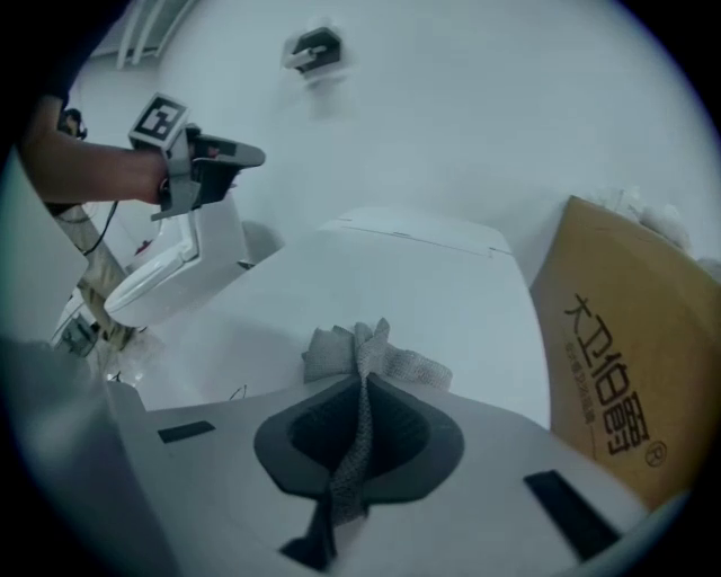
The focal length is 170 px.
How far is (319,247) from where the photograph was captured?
294 millimetres

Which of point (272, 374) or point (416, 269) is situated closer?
point (272, 374)

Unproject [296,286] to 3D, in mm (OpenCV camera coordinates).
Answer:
(-87, -1, 212)

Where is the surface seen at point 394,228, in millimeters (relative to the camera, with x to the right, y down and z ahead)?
(66, -127, 350)

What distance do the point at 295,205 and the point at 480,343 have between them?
83.2 cm

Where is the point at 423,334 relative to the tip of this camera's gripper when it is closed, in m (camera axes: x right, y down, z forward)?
(0.062, -0.009, 0.046)

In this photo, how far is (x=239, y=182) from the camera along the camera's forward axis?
0.75 m

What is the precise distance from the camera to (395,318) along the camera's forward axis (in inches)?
6.63

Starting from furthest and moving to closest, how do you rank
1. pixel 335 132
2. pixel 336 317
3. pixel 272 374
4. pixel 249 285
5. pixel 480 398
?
pixel 335 132 > pixel 249 285 > pixel 336 317 > pixel 272 374 > pixel 480 398

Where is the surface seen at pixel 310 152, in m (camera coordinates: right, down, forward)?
(-0.208, -0.524, 0.544)

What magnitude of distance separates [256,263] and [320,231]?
1.02 m

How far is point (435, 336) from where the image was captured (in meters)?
0.15

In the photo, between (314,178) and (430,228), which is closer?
(430,228)

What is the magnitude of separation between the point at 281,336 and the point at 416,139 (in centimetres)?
60.2

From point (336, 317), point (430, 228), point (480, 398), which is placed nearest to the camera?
point (480, 398)

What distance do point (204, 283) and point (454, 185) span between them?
3.402ft

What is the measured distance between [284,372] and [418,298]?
0.15 m

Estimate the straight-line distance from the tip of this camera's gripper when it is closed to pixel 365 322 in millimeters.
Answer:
62

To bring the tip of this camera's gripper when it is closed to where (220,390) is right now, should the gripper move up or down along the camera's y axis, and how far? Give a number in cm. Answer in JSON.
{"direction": "down", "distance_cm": 3.5}

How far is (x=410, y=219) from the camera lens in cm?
39.6

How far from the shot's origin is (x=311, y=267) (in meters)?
0.24

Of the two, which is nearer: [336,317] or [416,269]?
[336,317]

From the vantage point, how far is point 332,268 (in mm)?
240

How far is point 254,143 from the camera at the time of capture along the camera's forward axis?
0.59 metres

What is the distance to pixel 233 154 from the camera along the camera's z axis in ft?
0.53

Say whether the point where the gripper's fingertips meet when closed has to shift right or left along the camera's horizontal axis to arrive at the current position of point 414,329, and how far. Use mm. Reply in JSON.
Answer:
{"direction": "right", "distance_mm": 55}

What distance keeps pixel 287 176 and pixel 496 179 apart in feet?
2.58
